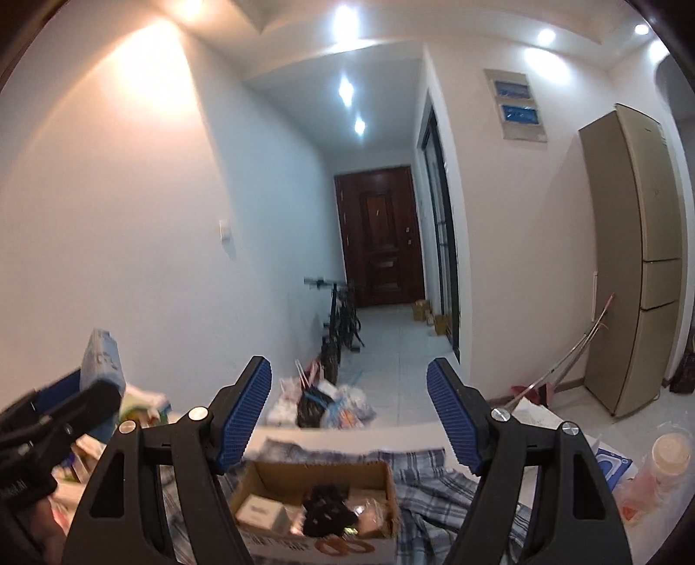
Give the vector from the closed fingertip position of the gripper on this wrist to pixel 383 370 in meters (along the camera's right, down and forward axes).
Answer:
(0.325, 0.666, 2.148)

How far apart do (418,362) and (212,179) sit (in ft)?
7.064

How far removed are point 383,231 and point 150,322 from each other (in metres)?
3.594

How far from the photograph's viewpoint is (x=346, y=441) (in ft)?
1.603

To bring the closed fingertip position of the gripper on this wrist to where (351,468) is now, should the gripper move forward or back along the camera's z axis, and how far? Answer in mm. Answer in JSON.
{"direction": "forward", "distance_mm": 184}

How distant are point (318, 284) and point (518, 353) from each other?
1545 millimetres

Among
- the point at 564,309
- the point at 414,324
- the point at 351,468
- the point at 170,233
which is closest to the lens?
the point at 351,468

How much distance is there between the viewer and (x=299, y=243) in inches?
93.02

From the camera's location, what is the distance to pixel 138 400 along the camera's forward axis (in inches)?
21.76

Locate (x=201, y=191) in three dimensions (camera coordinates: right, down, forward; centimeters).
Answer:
(-70.0, -47.9, 109.5)

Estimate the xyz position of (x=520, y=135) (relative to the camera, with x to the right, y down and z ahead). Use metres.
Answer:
(1.000, -0.887, 1.098)

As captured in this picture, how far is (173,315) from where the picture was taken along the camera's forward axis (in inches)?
35.62

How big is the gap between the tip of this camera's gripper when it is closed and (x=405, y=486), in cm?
35.8

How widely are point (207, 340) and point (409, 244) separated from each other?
3.401 meters

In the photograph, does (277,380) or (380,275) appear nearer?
(277,380)

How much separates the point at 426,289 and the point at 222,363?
326.2 centimetres

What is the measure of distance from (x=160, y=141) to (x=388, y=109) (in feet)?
7.380

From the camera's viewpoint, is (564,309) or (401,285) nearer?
(564,309)

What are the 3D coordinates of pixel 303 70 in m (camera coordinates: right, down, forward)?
(-0.304, -1.555, 1.399)

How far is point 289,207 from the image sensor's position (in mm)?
2191

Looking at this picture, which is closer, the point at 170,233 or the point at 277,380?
the point at 170,233

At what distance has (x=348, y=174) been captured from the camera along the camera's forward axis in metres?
3.901

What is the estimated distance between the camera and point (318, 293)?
280.0cm

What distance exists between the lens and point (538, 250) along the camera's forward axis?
121.8 cm

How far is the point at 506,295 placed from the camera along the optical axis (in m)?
1.307

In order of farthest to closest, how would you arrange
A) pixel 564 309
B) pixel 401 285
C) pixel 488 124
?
pixel 401 285 → pixel 564 309 → pixel 488 124

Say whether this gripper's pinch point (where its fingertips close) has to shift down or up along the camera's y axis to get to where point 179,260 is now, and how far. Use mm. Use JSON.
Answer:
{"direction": "up", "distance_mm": 162}
